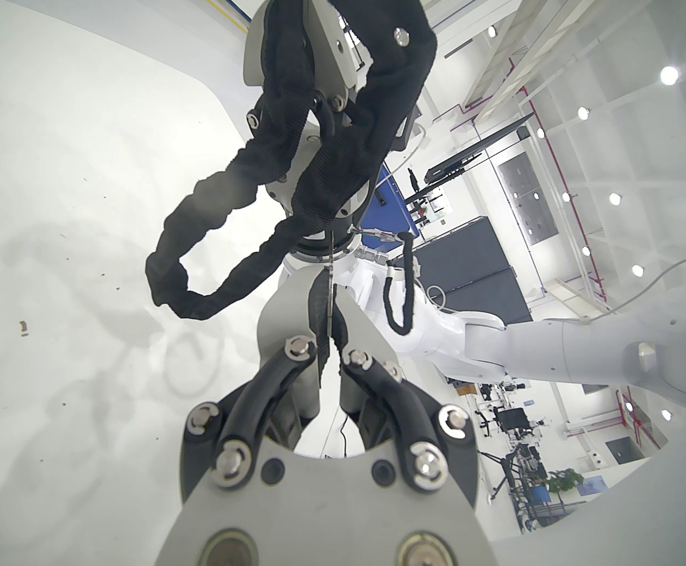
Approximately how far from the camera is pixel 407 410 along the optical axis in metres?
0.072

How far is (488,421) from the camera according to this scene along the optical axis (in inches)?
204.46

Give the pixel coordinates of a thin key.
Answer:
[331, 302]

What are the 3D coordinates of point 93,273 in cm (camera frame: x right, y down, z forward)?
(-23.0, -0.9, 21.9)

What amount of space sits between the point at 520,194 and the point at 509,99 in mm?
2067

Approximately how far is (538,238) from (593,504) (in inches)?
274.79

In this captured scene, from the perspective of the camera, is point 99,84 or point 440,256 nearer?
point 99,84

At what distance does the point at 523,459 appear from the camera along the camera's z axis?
466.8 centimetres

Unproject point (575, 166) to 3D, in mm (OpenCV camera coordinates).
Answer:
(4380, -2197, 4825)

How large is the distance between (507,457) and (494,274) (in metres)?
2.841

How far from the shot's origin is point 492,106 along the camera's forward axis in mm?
5466

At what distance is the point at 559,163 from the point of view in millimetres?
5257

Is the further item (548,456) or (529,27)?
(548,456)

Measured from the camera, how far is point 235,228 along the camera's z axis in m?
0.433

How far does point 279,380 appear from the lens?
79mm

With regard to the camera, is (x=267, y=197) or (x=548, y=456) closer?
(x=267, y=197)

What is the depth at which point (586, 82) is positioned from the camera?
3710 mm

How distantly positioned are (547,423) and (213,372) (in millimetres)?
7016
